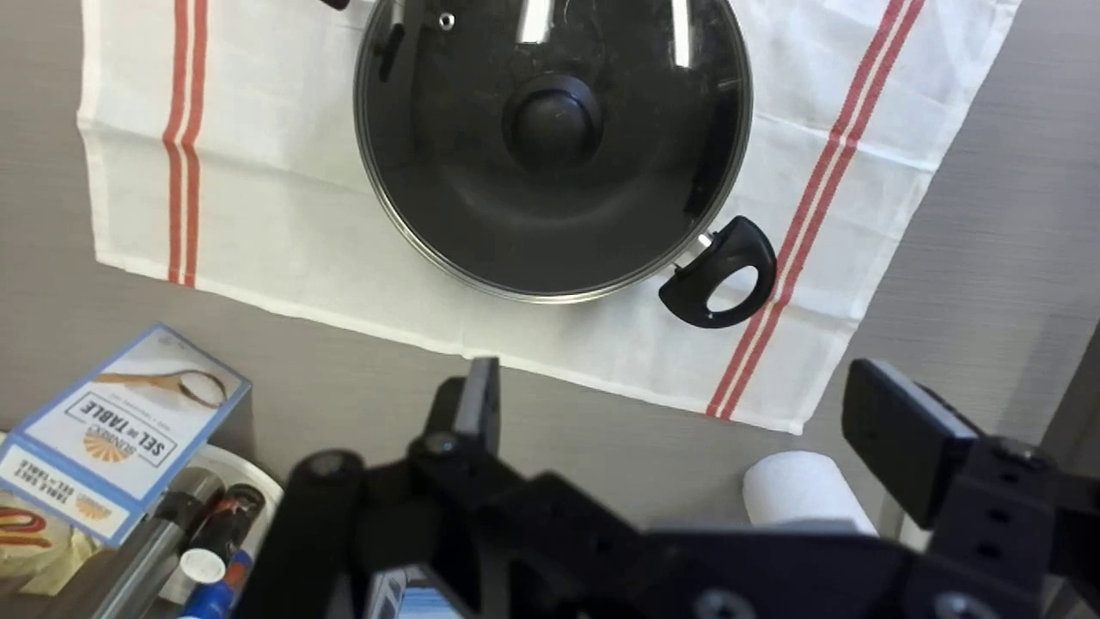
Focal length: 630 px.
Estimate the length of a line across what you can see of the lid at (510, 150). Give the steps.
True size ≈ 24.7 cm
Endpoints: (362, 150), (743, 150)
Size in pixels = 743 − 362 = 381 px
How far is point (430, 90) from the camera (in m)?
0.436
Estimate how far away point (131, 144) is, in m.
0.510
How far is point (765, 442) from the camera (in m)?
0.598
